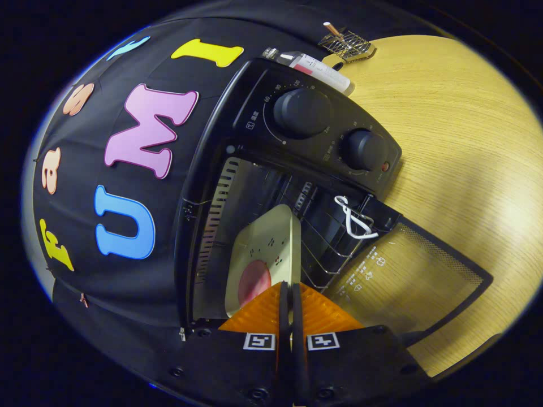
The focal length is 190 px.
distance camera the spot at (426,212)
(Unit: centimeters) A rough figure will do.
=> 14 centimeters
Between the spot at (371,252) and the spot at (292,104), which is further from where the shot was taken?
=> The spot at (371,252)
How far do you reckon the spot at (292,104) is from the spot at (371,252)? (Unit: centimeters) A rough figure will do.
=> 19 centimeters
